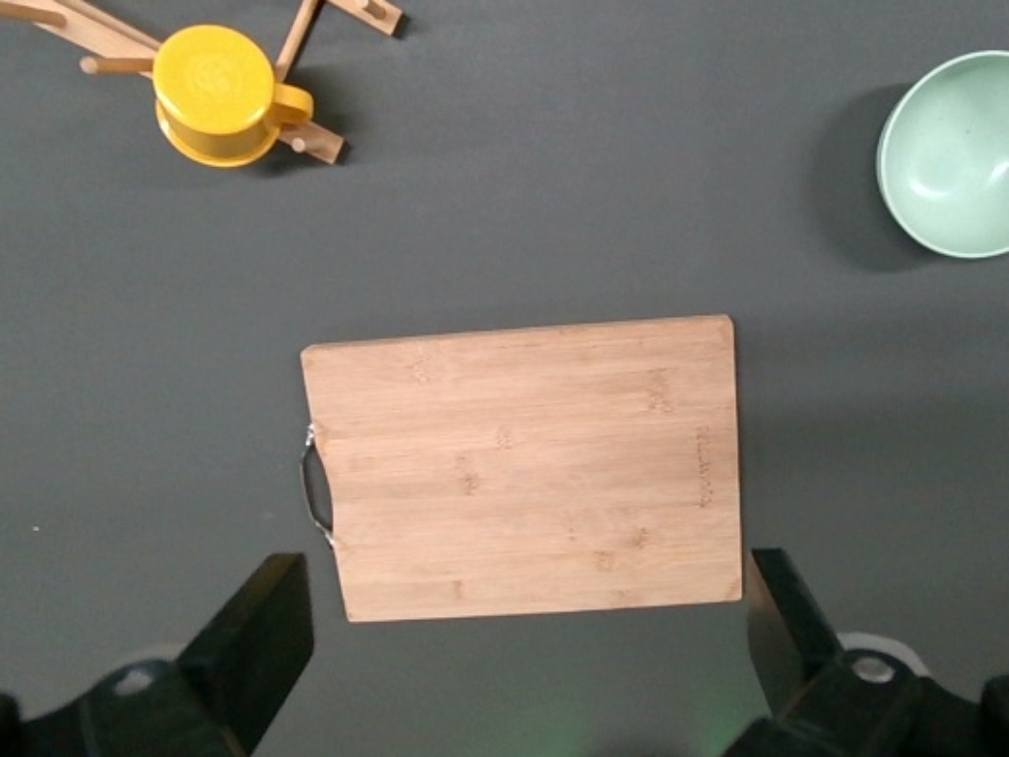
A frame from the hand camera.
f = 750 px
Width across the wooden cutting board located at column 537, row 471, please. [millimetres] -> 324 mm.
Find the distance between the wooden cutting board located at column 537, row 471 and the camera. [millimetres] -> 592 mm.
